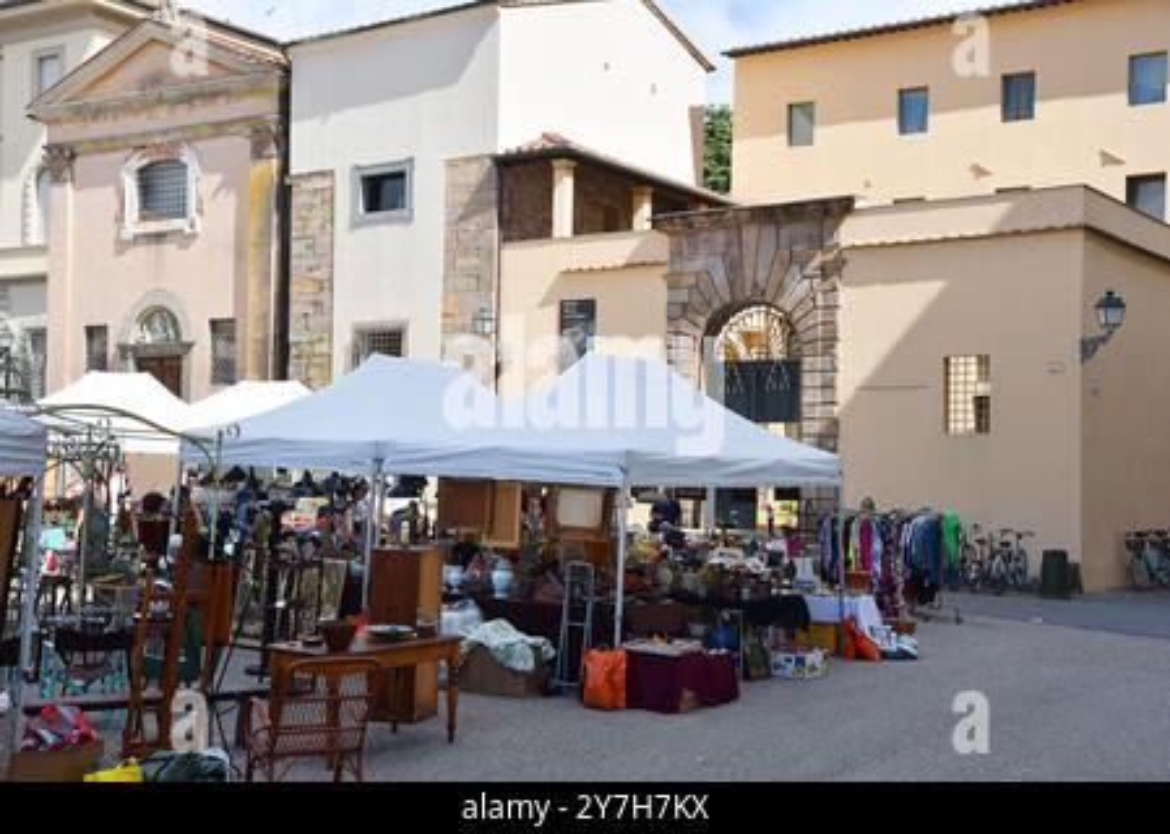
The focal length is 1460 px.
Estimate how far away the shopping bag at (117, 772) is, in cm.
686.7
